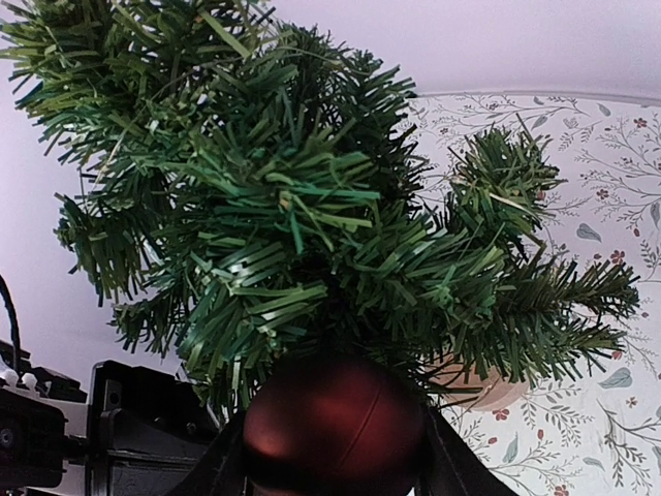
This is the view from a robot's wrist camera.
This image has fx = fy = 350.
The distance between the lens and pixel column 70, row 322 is 57.8 cm.
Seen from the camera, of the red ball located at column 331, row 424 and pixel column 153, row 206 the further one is pixel column 153, row 206.
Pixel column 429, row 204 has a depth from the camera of 49.2 cm.
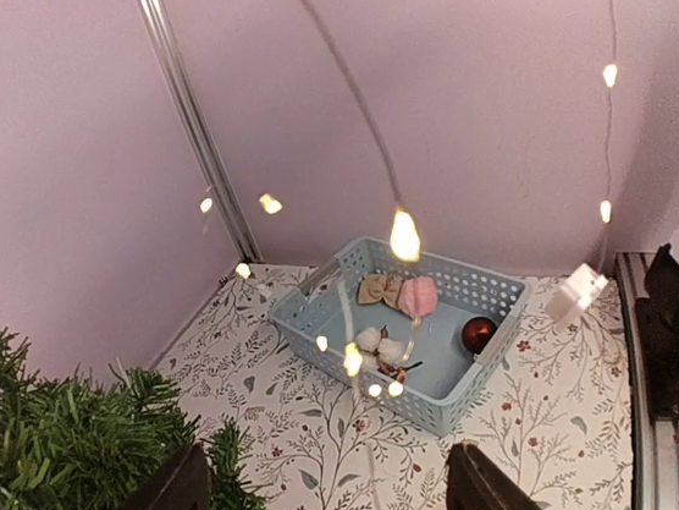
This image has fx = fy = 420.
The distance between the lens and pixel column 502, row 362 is 49.4 cm.
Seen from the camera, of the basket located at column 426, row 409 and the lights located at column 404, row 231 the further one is the lights.
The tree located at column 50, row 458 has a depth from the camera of 11.8 cm.
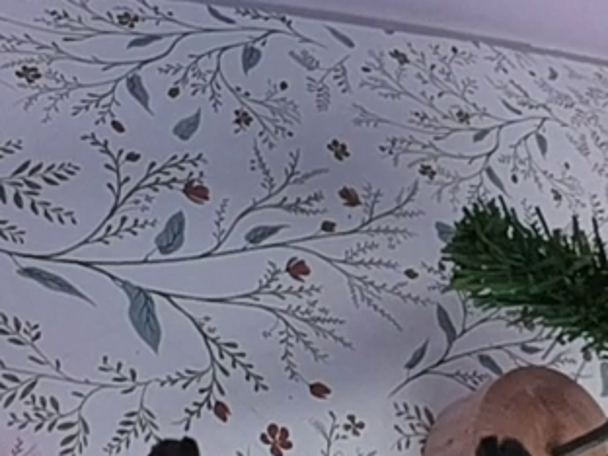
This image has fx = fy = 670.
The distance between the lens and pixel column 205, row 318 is 34.6 cm.
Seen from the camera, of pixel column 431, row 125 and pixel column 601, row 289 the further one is pixel column 431, row 125.
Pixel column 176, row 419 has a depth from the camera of 30.9 cm.
